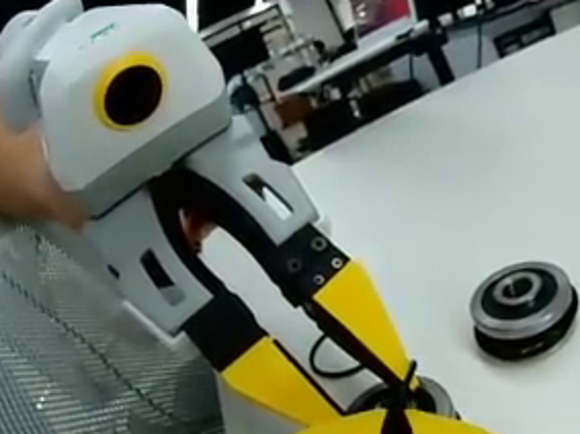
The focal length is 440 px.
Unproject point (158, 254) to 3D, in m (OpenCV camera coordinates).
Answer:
(-0.049, 0.014, 0.156)

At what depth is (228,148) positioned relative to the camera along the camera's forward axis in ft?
0.59

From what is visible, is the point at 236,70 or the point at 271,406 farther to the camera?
the point at 236,70

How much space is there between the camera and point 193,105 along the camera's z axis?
0.16m

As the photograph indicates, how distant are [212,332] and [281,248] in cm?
4.0

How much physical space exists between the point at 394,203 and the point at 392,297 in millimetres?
128

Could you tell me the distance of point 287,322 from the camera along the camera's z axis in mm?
258

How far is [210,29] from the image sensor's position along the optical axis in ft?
15.77

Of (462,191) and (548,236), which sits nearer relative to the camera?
(548,236)

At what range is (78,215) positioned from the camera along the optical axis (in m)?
0.16

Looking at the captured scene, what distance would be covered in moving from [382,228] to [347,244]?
28 mm

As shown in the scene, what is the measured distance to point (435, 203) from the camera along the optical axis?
302 mm

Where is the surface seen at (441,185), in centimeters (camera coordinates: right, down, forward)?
(11.9, -2.5, 32.7)

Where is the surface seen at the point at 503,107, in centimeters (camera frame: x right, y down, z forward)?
(23.6, -12.5, 43.3)

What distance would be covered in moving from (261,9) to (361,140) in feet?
16.08

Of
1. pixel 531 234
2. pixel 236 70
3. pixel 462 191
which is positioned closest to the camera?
pixel 531 234

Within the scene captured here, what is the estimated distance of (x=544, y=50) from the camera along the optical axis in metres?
0.62

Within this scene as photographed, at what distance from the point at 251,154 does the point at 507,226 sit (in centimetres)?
15.3

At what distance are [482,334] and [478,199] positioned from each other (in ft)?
0.48

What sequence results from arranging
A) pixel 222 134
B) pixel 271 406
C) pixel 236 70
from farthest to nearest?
pixel 236 70, pixel 222 134, pixel 271 406

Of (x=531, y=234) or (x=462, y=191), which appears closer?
(x=531, y=234)

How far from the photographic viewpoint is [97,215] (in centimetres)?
16.1

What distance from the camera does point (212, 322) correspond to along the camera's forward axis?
0.475 feet
